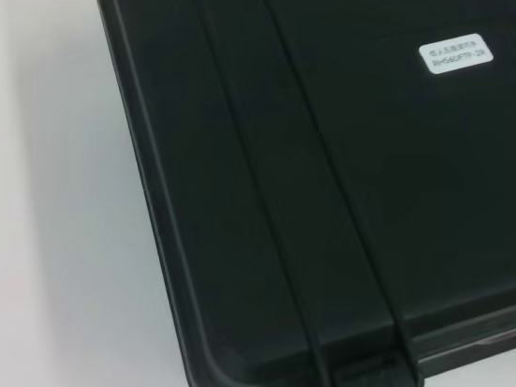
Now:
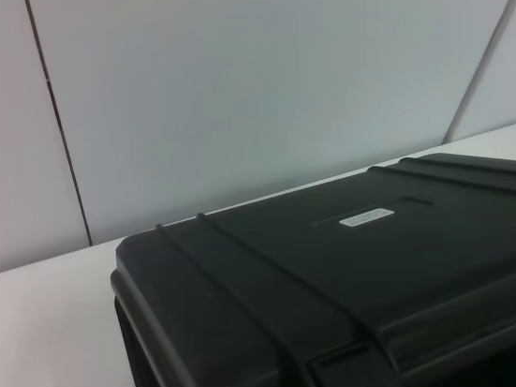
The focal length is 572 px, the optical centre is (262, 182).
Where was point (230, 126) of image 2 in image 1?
out of view
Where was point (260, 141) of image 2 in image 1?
out of view
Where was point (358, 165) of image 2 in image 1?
out of view
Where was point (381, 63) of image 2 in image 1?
out of view
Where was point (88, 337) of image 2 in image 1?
[77, 56]
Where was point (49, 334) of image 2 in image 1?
[28, 47]
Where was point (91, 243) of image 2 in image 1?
out of view
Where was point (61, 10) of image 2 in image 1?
out of view
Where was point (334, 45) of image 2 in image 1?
out of view
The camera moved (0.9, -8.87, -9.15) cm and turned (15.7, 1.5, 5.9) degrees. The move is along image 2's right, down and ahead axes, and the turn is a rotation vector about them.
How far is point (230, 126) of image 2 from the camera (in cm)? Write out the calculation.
Same point in image 1: out of view, so can't triangulate
Estimated depth ~ 49.0 cm
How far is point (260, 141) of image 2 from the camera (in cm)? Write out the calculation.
Same point in image 1: out of view, so can't triangulate
Estimated depth ~ 51.9 cm
